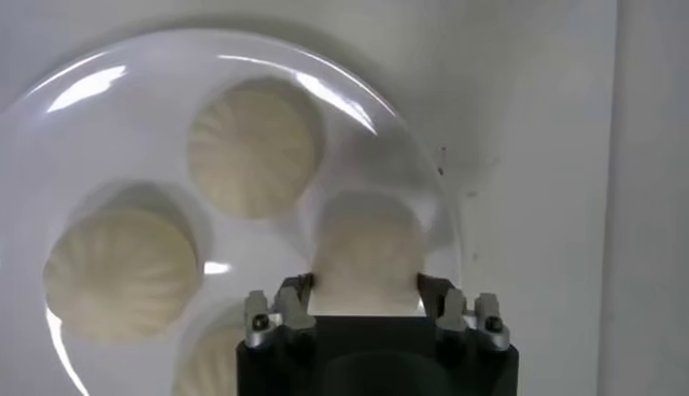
Seen from the camera, the white plate @ (432, 183) lies at a depth of 24.9 centimetres.
In this image, the depth of the point at (248, 76) is roughly 21.6 centimetres.
Looking through the camera, the point at (577, 297) is about 28.7 centimetres away.
The actual distance between the white plate @ (432, 183) and the point at (74, 231) is close to 23.0 centimetres.
Ranking the point at (74, 231) and the point at (463, 136) by depth, the farther comes out as the point at (463, 136).
The depth of the point at (564, 138) is 28.1 centimetres.
